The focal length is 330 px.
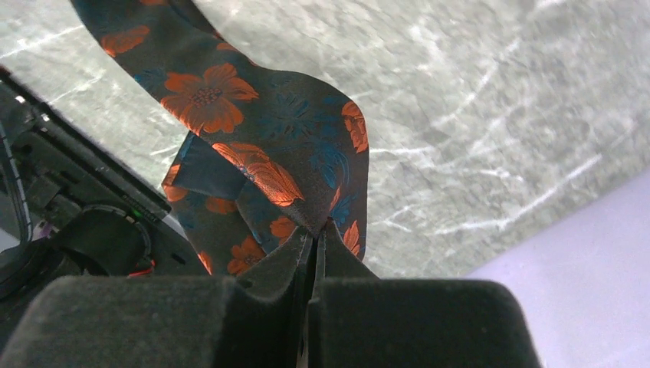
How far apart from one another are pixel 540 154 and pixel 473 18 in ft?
0.427

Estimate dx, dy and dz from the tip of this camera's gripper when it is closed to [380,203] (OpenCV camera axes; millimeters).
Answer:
(50, 0, 150)

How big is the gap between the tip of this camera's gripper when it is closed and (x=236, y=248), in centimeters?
7.1

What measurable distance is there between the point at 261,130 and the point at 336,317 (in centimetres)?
11.1

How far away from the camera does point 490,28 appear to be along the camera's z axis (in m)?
0.235

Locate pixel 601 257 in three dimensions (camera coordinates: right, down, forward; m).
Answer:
(0.248, 0.069, 0.301)

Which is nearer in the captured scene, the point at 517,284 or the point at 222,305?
the point at 222,305

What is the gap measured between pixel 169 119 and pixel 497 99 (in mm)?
257

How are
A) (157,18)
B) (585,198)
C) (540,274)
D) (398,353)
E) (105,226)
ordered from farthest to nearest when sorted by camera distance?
(540,274) → (585,198) → (105,226) → (157,18) → (398,353)

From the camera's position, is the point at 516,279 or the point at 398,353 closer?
the point at 398,353

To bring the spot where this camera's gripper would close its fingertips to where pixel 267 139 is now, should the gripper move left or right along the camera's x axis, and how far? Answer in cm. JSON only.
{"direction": "left", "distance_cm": 1.9}

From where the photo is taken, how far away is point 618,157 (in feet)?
0.930

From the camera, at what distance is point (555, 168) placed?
0.287m

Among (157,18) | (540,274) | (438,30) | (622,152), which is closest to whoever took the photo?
(157,18)

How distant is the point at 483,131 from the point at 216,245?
22.0 centimetres

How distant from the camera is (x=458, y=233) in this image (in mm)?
316

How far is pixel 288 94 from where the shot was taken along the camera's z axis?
0.147 meters

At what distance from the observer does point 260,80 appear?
0.151 m

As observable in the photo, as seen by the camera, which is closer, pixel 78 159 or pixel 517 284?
pixel 78 159

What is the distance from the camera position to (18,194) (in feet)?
0.916

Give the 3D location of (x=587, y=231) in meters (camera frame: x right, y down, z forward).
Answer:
(0.244, 0.047, 0.312)

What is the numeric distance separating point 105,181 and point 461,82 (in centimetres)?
30.2

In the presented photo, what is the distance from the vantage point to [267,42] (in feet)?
0.775

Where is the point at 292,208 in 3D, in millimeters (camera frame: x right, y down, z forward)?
(-14, 9, 117)

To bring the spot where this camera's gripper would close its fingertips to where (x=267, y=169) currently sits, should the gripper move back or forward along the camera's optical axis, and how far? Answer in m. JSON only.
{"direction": "back", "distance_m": 0.027}

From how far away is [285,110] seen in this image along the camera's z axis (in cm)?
14.1

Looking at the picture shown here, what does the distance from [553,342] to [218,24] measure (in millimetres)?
384
